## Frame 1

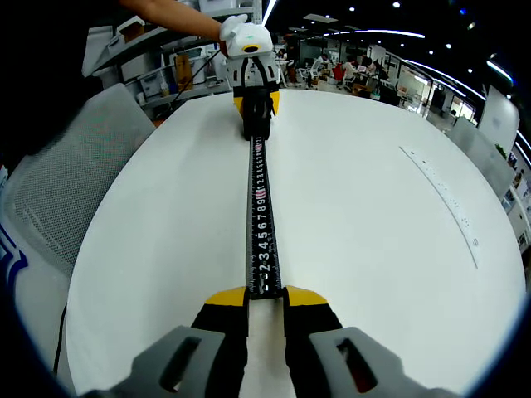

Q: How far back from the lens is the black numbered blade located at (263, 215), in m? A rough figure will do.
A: 0.16 meters, roughly.
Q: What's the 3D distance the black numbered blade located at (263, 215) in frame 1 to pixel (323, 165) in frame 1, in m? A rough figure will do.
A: Somewhere around 0.13 meters.
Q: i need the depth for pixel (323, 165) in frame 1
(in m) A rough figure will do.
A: That's 0.23 meters.
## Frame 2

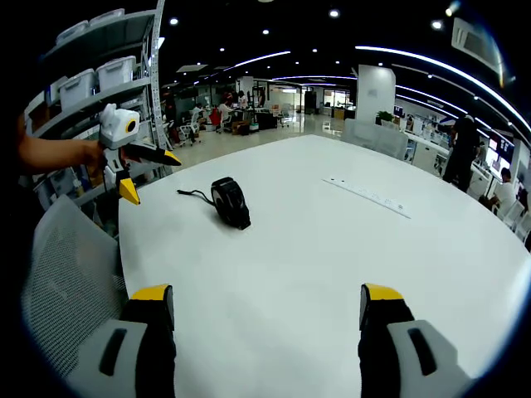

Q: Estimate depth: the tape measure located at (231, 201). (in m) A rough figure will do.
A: It's roughly 0.33 meters from the lens.
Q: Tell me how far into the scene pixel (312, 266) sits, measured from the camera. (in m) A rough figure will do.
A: I'd say 0.27 meters.
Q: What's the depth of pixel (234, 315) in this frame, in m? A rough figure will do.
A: Close to 0.20 meters.
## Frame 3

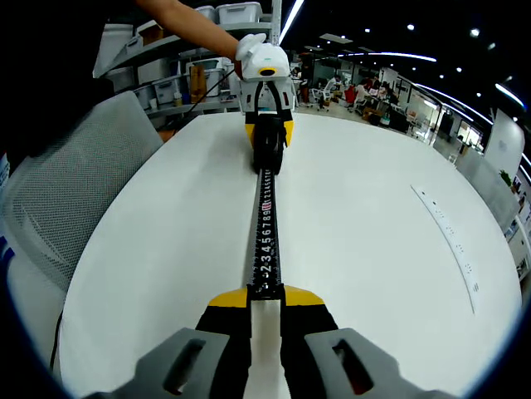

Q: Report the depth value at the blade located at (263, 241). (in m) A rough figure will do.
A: 0.16 meters, roughly.
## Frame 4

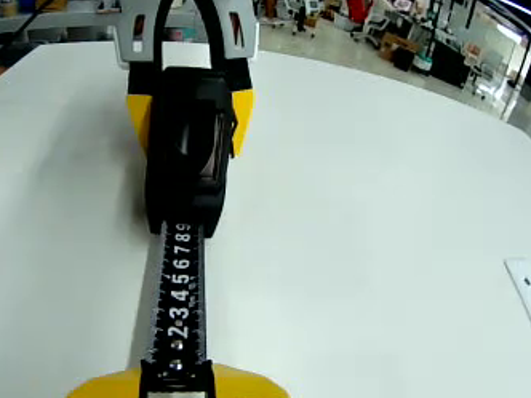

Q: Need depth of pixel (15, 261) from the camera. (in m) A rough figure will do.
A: 0.15 meters, roughly.
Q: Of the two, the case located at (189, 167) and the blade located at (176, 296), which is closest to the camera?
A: Looks like the blade.
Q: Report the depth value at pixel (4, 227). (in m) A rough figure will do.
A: About 0.17 meters.
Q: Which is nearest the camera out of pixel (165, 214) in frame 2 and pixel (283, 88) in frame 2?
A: It looks like pixel (165, 214) in frame 2 is nearer.
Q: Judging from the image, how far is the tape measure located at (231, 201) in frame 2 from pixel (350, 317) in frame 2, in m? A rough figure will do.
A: They're about 0.28 meters apart.
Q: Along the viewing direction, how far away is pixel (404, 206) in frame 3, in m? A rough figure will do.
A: It's about 0.23 meters away.
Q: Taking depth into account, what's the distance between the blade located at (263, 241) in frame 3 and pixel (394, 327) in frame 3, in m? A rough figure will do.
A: About 0.16 meters.
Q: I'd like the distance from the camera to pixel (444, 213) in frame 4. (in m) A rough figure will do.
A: 0.30 meters.
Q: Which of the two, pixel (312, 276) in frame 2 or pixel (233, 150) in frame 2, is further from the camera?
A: Probably pixel (233, 150) in frame 2.
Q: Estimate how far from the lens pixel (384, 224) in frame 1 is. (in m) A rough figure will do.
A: Maybe 0.16 meters.
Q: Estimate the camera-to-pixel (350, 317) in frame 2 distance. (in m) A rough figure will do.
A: It's roughly 0.19 meters from the lens.
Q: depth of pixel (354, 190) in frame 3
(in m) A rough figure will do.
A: About 0.26 meters.
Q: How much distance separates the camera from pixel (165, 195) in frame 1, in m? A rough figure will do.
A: Maybe 0.20 meters.
